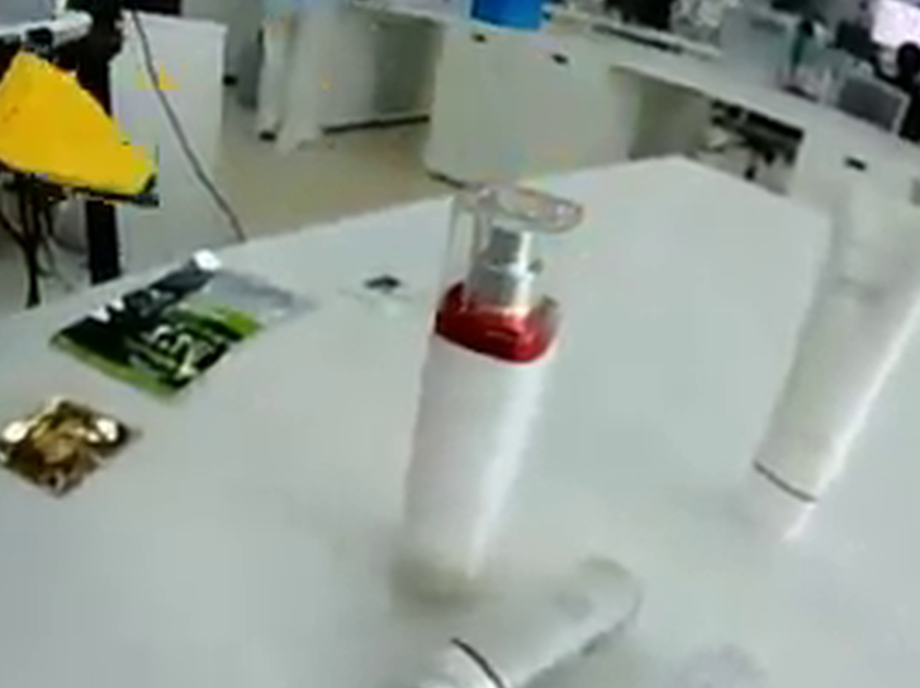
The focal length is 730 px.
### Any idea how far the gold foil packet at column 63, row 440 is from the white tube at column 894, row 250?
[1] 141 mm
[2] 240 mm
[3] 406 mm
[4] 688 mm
[3]

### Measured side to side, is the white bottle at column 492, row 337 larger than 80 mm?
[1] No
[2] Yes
[1]

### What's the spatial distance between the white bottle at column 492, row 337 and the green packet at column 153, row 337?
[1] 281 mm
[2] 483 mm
[1]

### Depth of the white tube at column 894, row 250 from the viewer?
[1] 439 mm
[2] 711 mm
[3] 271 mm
[3]

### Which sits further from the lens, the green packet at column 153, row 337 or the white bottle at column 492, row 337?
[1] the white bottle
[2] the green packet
[2]

